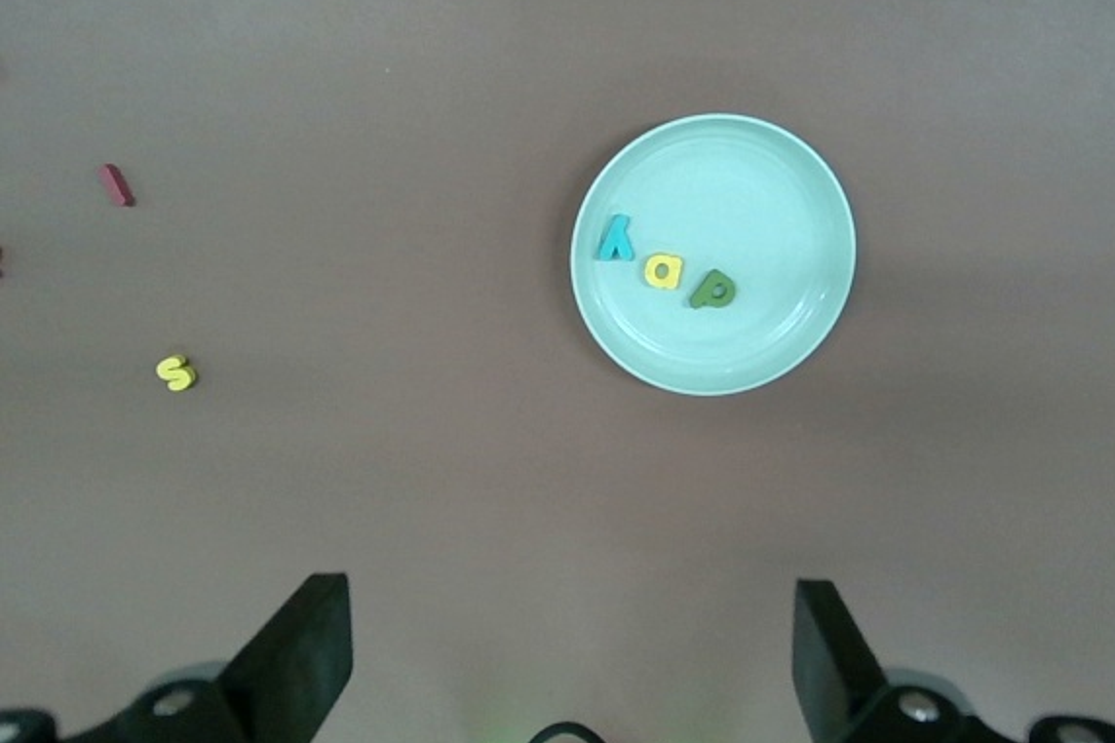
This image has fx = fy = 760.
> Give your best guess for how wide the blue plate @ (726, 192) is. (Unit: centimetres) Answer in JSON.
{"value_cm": 19.7}
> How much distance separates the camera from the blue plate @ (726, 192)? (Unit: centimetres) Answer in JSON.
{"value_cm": 52.9}
